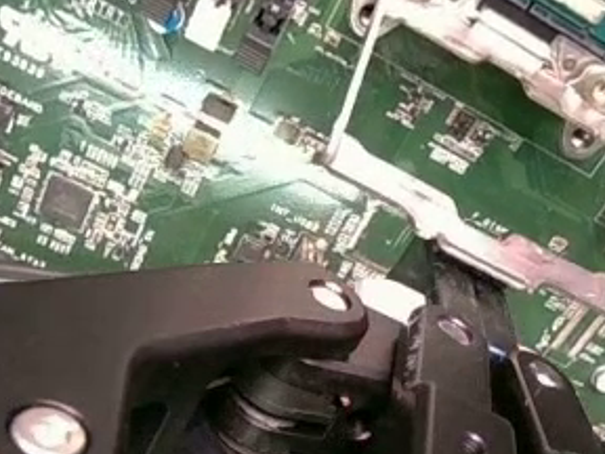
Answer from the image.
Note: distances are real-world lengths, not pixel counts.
> How far is the point at [101, 425] from the point at [150, 444]?
Around 2.5 cm.
> what is distance of the point at [101, 425] to the camera
Around 7.3 cm.
> Depth reading at the point at [496, 106]?
Around 19.1 cm.
> What is the Euclidean distance between the point at [591, 333] and the point at [452, 40]?
Around 8.8 cm.
> Please tell me whether the point at [591, 333] or the point at [452, 40] is farther from the camera.
The point at [591, 333].
> Is it the case that the point at [150, 444] lies farther from the camera than the point at [318, 209]? Yes or no?
No.
> I'm wondering how far the point at [496, 106] is from the point at [557, 221].
Around 3.3 cm.
> How far back from the lens is the point at [557, 221]?
Around 20.1 cm.
